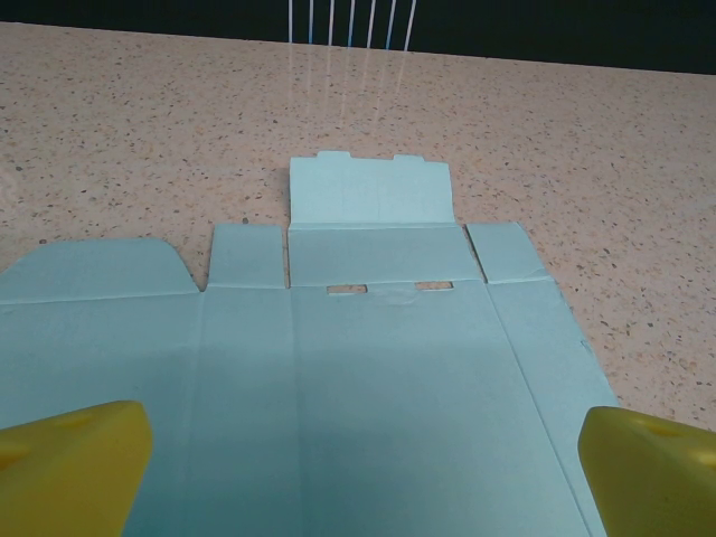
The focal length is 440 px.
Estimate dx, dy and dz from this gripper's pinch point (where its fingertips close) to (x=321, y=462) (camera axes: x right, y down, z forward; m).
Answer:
(-0.015, 0.037, 0.066)

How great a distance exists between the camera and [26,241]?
214 mm

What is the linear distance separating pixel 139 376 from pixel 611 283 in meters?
0.240

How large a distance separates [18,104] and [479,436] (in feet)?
1.150

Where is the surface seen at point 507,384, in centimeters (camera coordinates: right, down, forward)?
(6.5, 5.1, 19.0)

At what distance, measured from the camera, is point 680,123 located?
1.258ft

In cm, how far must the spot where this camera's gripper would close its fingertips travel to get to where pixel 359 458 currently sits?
7.8

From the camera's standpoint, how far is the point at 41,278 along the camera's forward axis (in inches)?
7.81

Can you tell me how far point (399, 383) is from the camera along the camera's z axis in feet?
0.605

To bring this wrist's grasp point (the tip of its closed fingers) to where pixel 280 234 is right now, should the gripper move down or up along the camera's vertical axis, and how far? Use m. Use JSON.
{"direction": "up", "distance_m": 0.052}

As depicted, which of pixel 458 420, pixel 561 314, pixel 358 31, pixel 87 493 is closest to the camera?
pixel 87 493

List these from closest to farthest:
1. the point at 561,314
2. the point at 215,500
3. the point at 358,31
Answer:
the point at 215,500, the point at 561,314, the point at 358,31

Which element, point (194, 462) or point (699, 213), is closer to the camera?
point (194, 462)

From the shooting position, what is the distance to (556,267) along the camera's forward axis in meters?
0.243

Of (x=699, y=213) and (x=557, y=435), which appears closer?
(x=557, y=435)

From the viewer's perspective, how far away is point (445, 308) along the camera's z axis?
0.702 feet

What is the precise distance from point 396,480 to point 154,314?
123 millimetres

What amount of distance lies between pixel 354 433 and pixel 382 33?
37.5cm

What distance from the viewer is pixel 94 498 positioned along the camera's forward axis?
77 millimetres

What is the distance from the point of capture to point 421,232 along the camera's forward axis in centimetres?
24.8

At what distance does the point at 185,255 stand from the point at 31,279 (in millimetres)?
67

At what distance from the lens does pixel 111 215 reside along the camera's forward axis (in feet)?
0.761

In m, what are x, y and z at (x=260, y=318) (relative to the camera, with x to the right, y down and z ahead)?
(-0.044, 0.023, 0.198)

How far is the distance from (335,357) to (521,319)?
96 millimetres

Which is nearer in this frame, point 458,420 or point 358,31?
point 458,420

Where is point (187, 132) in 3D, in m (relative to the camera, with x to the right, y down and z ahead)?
(-0.115, -0.091, 0.291)

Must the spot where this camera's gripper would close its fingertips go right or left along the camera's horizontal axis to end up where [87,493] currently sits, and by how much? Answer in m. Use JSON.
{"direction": "left", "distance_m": 0.049}
